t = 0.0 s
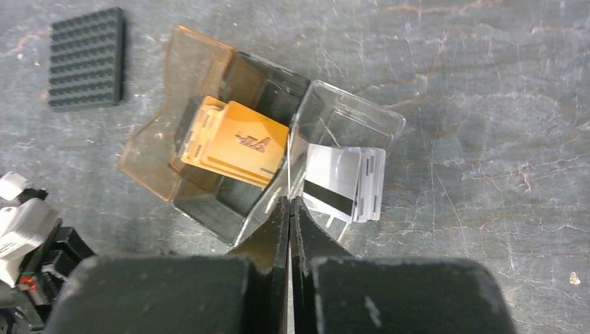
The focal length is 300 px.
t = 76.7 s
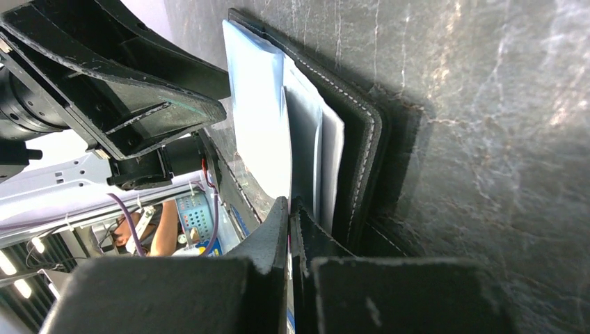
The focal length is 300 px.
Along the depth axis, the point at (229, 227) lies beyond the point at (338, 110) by 43.5 cm.
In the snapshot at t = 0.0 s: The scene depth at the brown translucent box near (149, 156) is 37.6 cm.
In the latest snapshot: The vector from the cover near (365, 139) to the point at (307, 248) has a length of 3.6 cm.
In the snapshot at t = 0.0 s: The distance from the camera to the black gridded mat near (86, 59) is 41.3 cm.
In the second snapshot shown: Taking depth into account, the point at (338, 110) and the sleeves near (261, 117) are 6.9 cm apart.
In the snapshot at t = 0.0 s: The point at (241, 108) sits 26.8 cm from the camera.
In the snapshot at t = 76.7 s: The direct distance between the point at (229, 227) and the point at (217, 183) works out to 9.6 cm.
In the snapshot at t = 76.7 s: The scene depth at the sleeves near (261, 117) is 16.4 cm.
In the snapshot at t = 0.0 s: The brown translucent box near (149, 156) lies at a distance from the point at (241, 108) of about 17.6 cm.
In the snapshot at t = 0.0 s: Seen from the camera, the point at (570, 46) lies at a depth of 24.0 cm.
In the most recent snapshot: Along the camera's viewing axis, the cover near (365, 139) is 9.0 cm out.
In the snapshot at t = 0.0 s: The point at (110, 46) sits 39.7 cm from the camera.
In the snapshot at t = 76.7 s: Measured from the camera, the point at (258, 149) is 18.1 cm away.
